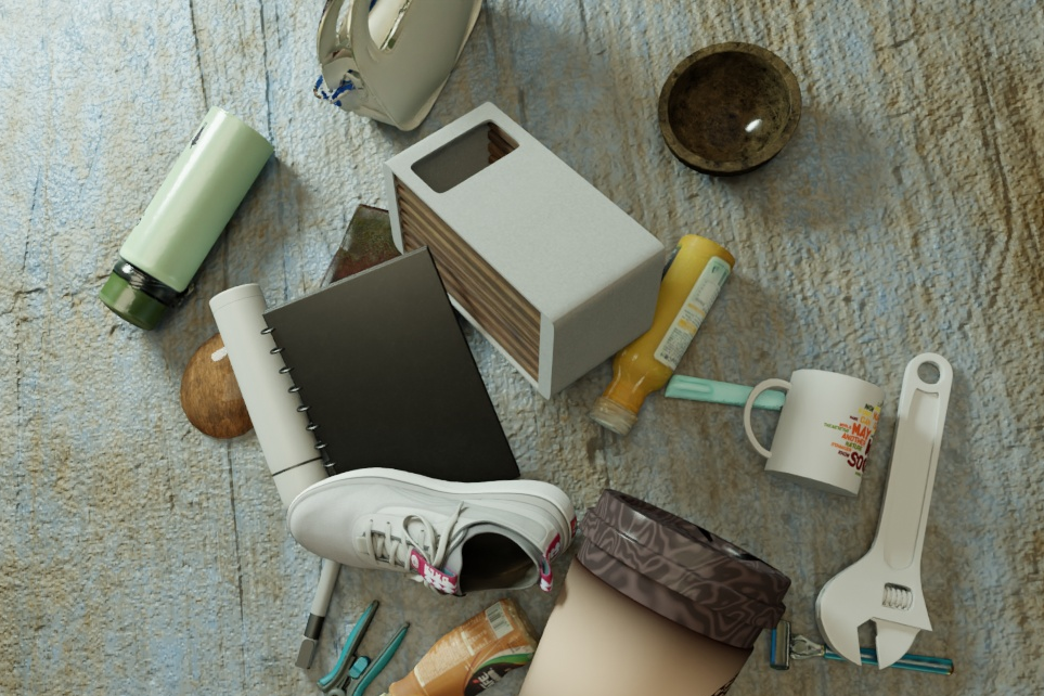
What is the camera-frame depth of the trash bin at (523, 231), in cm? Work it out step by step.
Edges: (420, 139), (630, 344)
True size across the view ≈ 25.5 cm
Size in pixels = √((630 - 420)² + (344 - 139)²) = 293 px
Focal length ≈ 990 px
Depth = focal length · true size / size in pixels = 990 · 25.5 / 293 = 86.2 cm
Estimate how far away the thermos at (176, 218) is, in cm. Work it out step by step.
Edges: (246, 123), (124, 320)
True size across the view ≈ 23.7 cm
Size in pixels = √((246 - 124)² + (320 - 123)²) = 232 px
Depth = focal length · true size / size in pixels = 990 · 23.7 / 232 = 101.1 cm
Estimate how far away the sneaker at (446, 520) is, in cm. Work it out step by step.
Edges: (287, 518), (572, 540)
True size across the view ≈ 25.1 cm
Size in pixels = √((572 - 287)² + (540 - 518)²) = 286 px
Depth = focal length · true size / size in pixels = 990 · 25.1 / 286 = 86.9 cm
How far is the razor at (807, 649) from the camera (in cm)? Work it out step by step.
Edges: (769, 658), (953, 662)
True size across the view ≈ 15.5 cm
Size in pixels = √((953 - 769)² + (662 - 658)²) = 184 px
Depth = focal length · true size / size in pixels = 990 · 15.5 / 184 = 83.4 cm
